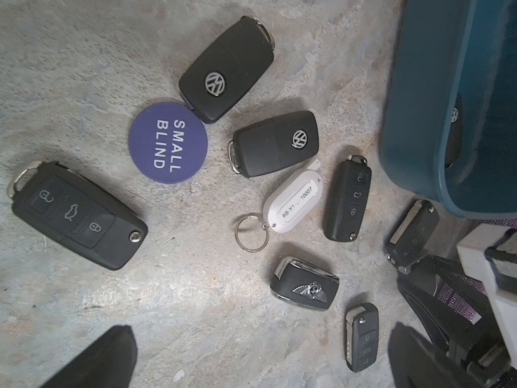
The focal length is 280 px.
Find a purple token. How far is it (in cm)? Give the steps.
Pixel: (169, 139)
Edge pixels: (128, 143), (207, 143)
Apparent size = 207 - 128 = 79 px
Physical size ≈ 4.6 cm
Depth = focal length × physical size / apparent size = 280 × 4.6 / 79 = 16.3 cm
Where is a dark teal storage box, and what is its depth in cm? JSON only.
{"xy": [430, 60], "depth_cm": 19.7}
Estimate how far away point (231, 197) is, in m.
0.197
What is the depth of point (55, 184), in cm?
14.0
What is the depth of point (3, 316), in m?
0.153
